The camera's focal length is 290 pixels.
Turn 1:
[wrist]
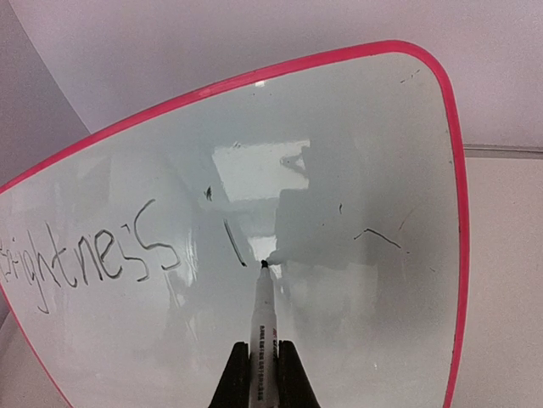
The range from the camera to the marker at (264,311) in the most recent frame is 10.9 cm.
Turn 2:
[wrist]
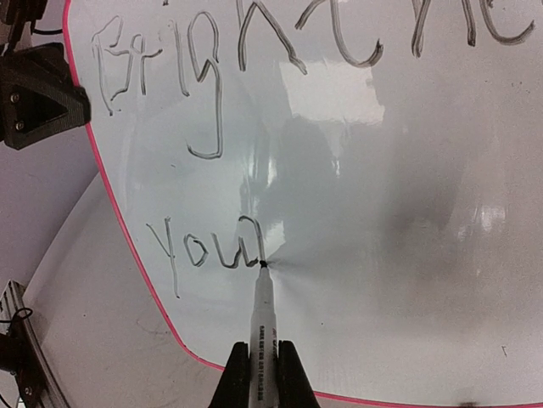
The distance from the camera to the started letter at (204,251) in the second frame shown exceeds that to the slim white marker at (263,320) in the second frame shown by 6.1 cm.
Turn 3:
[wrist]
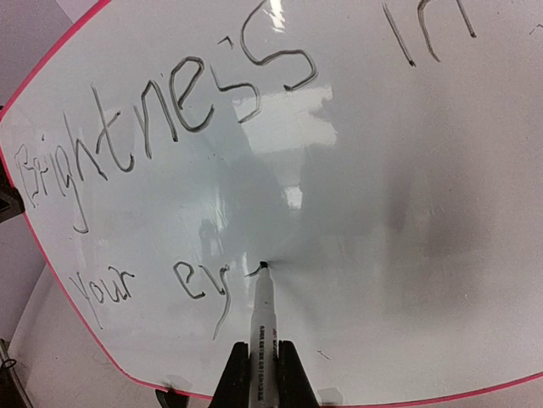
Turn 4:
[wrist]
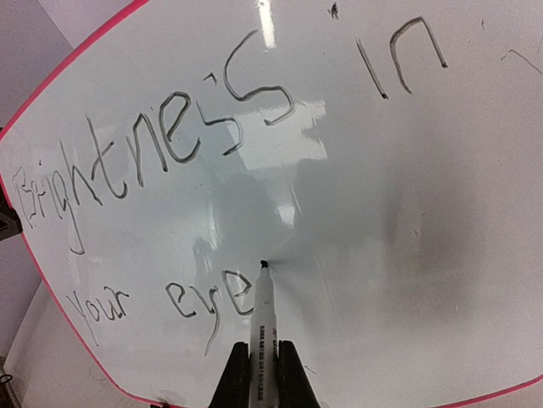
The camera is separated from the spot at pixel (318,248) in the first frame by 13.9 cm.
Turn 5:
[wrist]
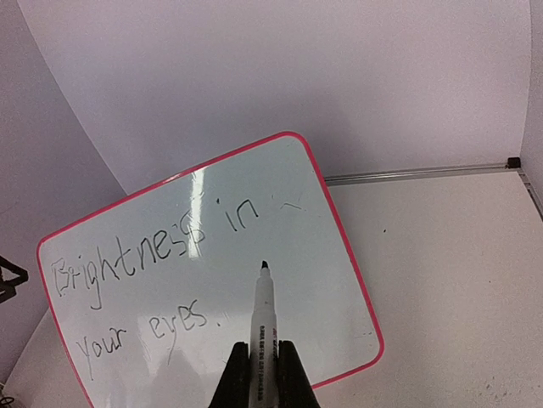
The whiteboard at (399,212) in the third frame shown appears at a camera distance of 11.9 cm.
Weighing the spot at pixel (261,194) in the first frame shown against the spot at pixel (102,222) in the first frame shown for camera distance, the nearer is the spot at pixel (261,194) in the first frame shown.
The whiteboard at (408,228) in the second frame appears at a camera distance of 11.1 cm.
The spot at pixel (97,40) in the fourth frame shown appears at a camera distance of 12.9 cm.
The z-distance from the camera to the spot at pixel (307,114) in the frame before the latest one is 11.9 cm.
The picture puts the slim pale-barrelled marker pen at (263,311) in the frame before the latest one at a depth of 11.0 cm.
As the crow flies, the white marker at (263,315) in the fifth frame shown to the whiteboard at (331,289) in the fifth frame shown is 22.7 cm.
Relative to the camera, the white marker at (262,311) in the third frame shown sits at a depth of 11.0 cm.
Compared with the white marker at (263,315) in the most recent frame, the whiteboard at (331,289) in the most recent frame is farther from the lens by 20.7 cm.
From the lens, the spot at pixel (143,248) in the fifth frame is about 33.6 cm away.
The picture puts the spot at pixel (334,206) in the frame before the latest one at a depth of 13.0 cm.
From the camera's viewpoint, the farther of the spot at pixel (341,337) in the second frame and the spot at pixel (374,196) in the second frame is the spot at pixel (341,337) in the second frame.
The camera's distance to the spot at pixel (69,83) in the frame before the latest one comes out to 14.4 cm.
